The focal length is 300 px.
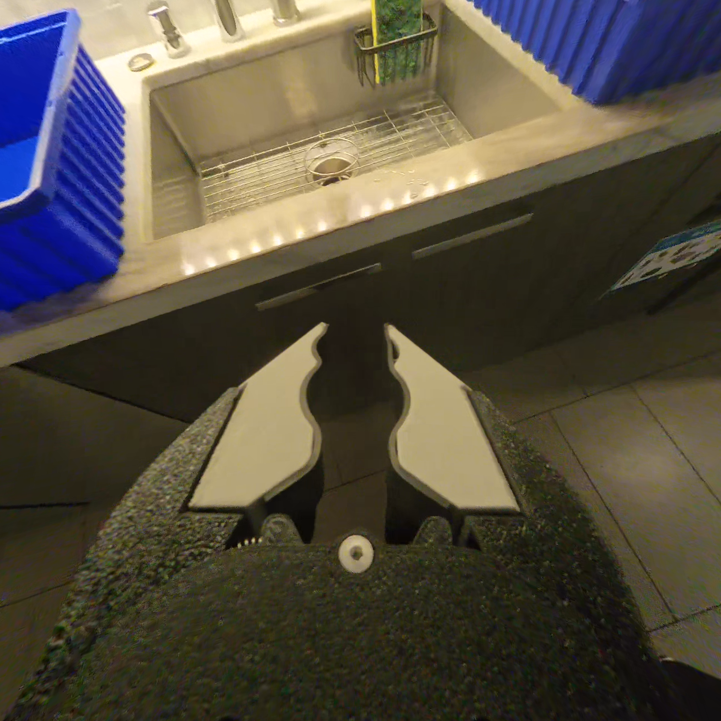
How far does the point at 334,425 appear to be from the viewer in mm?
1099

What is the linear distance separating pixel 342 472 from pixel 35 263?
920 mm

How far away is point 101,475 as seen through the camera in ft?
2.734

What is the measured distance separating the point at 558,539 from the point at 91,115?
0.610 m

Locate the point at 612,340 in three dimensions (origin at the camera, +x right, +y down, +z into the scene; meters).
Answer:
(0.941, -0.074, 1.129)

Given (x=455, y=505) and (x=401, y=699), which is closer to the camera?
(x=401, y=699)

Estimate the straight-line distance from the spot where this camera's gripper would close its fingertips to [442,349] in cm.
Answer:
66.2

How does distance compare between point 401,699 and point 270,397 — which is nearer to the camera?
point 401,699

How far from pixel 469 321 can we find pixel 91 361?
0.662m

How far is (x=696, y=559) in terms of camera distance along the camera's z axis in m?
0.863

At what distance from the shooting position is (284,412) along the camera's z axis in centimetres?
8.6

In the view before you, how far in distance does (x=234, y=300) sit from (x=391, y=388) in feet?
2.179

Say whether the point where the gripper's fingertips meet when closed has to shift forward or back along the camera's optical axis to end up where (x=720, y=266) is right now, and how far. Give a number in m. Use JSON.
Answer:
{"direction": "forward", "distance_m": 0.672}

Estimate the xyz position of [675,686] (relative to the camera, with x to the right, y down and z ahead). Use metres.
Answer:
(0.361, 0.373, 0.347)

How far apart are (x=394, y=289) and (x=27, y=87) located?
628 millimetres

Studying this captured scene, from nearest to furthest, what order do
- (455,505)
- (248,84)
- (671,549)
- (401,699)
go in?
(401,699), (455,505), (248,84), (671,549)

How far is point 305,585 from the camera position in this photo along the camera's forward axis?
0.048 metres

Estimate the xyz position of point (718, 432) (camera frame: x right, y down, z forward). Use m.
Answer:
(1.159, 0.234, 0.979)

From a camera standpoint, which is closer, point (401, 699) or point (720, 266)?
point (401, 699)

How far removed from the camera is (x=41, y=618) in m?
0.960

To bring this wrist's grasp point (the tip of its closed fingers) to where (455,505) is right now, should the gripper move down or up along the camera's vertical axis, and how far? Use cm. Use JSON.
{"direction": "down", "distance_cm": 4.5}

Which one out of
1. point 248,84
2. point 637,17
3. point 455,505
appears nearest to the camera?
point 455,505

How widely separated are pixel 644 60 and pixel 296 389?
533 millimetres

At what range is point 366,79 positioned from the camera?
629mm

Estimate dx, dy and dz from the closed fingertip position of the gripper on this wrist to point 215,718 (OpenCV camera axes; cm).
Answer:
(-1.7, 5.7, -11.6)

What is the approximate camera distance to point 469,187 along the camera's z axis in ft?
1.121

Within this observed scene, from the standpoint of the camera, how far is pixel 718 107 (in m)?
0.352
